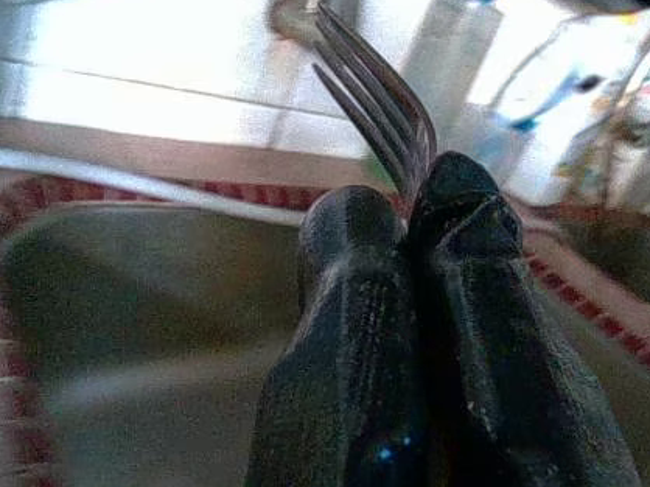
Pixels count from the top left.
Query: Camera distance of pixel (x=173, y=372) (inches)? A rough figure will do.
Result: Pixel (x=173, y=372) sits about 18 in away.
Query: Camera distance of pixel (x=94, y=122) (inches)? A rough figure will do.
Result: Pixel (x=94, y=122) sits about 17 in away.
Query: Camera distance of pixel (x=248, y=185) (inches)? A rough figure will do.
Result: Pixel (x=248, y=185) sits about 17 in away.
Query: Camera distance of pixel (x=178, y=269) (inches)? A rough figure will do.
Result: Pixel (x=178, y=269) sits about 16 in away.
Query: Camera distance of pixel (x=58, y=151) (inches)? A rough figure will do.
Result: Pixel (x=58, y=151) sits about 15 in away.
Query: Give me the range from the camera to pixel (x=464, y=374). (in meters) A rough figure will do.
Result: It's 0.06 m away.
